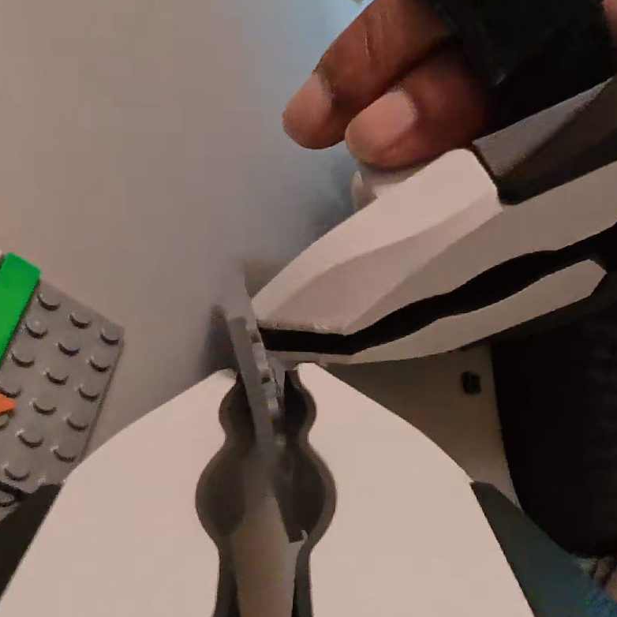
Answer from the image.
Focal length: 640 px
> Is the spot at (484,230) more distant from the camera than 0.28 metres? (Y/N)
N
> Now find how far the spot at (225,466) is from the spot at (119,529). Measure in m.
0.021 metres
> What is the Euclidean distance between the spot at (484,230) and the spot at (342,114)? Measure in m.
0.047 metres
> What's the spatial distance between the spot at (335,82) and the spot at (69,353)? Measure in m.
0.086 metres
